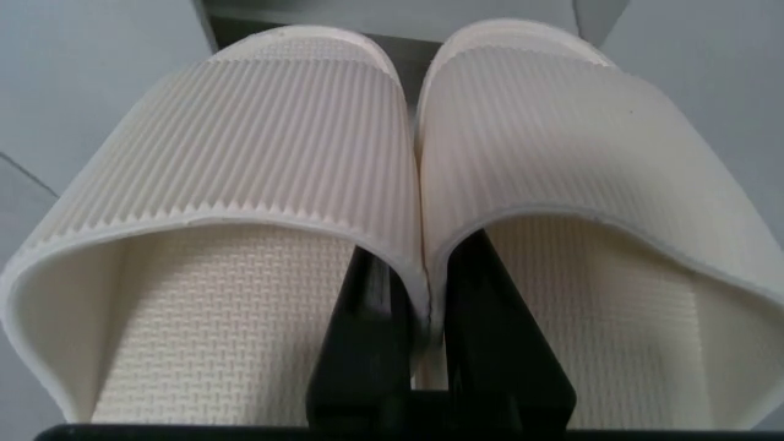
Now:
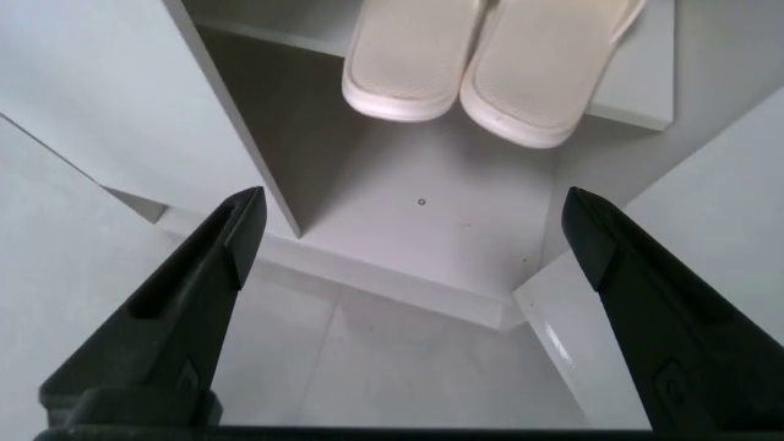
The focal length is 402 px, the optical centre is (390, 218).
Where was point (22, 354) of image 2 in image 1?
out of view
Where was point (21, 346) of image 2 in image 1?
out of view
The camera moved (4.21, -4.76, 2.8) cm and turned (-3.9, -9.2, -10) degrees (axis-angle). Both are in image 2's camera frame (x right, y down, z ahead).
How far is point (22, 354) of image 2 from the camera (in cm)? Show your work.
Match in image 1: out of view, so can't triangulate
Depth ~ 53.9 cm
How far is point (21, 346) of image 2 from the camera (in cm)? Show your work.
Match in image 1: out of view, so can't triangulate
Depth ~ 54.3 cm
